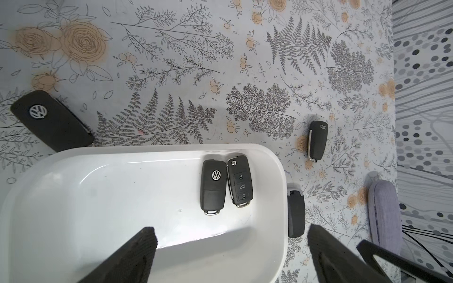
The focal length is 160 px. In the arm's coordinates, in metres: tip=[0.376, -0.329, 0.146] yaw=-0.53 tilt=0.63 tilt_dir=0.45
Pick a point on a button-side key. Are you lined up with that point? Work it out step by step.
Button-side key: at (239, 183)
Spot straight below the gripper: (192, 185)
Offset right in the picture ≈ 0.063 m
Offset up in the picture ≈ 0.002 m
Picture right, in the arm's axes = (cos(yaw), sin(yaw)) = (cos(-0.53), sin(-0.53)) = (0.863, -0.506)
Picture up, in the arm's axes = (-sin(yaw), cos(yaw)) = (0.506, 0.863)
Move = offset right * picture right + offset up * picture up = 0.063 * (0.863, -0.506) + 0.002 * (0.506, 0.863) = (0.055, -0.030) m
Target = tip + move = (0.376, -0.329) + (0.055, -0.030) = (0.431, -0.359) m
Distance to move = sqrt(0.055^2 + (-0.030)^2) = 0.063 m
Lined up (within 0.02 m)? 0.063 >= 0.02, so no
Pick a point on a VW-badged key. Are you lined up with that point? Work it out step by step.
VW-badged key: at (214, 187)
Spot straight below the gripper: (192, 185)
Offset right in the picture ≈ 0.025 m
Offset up in the picture ≈ -0.001 m
Picture right, in the arm's axes = (cos(yaw), sin(yaw)) = (cos(-0.53), sin(-0.53)) = (0.863, -0.506)
Picture up, in the arm's axes = (-sin(yaw), cos(yaw)) = (0.506, 0.863)
Move = offset right * picture right + offset up * picture up = 0.025 * (0.863, -0.506) + (-0.001) * (0.506, 0.863) = (0.021, -0.014) m
Target = tip + move = (0.376, -0.329) + (0.021, -0.014) = (0.397, -0.343) m
Distance to move = sqrt(0.021^2 + (-0.014)^2) = 0.025 m
Lined up (within 0.02 m)? 0.025 >= 0.02, so no
